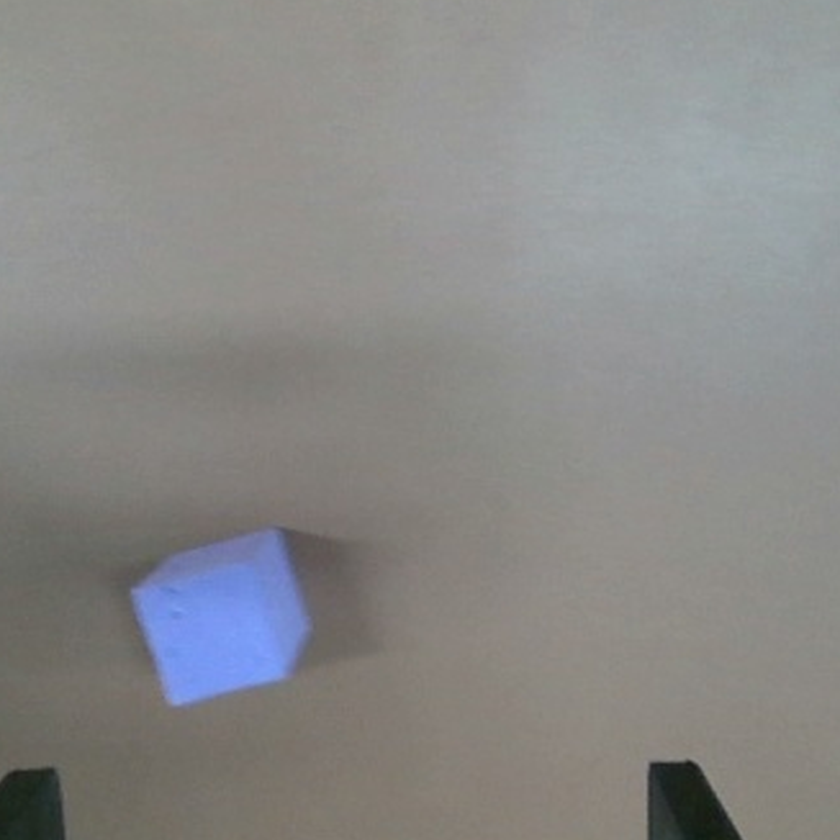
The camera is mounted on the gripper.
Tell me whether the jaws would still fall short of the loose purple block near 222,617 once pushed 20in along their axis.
No.
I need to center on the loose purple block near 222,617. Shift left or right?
Left.
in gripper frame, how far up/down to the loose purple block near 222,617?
Down: 2.8in.
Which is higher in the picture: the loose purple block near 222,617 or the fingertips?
The loose purple block near 222,617.
